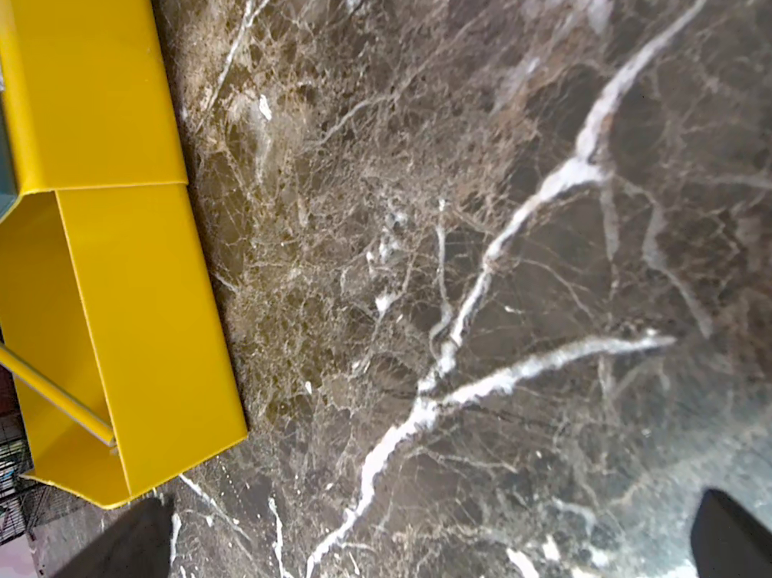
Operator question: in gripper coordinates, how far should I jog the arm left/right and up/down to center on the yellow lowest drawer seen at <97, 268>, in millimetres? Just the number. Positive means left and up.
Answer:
[+149, -30]
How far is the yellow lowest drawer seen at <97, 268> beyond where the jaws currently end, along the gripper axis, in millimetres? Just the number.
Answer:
139
